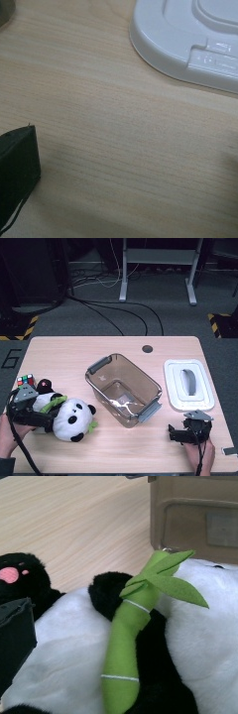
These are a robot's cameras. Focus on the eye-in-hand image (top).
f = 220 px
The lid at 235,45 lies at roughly 0.119 meters from the camera.
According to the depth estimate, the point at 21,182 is 0.070 meters from the camera.
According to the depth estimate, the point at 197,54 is 0.112 meters from the camera.
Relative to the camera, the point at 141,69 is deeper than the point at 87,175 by 0.026 meters.
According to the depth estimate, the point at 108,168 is 0.097 meters from the camera.
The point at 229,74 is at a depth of 0.108 meters.
